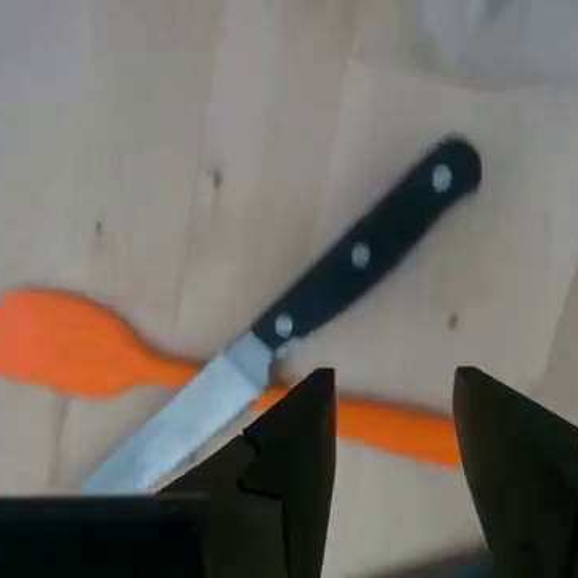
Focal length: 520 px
Suppose the black riveted knife handle at x=440, y=182 and the orange utensil at x=61, y=345 swapped positions. From the camera's view, which side of the black riveted knife handle at x=440, y=182 would the orange utensil at x=61, y=345 sit on, right or left?
Right
For a person standing opposite the camera and facing it, which side of the black riveted knife handle at x=440, y=182 is the orange utensil at x=61, y=345 on from their point of view, left or right?
Right
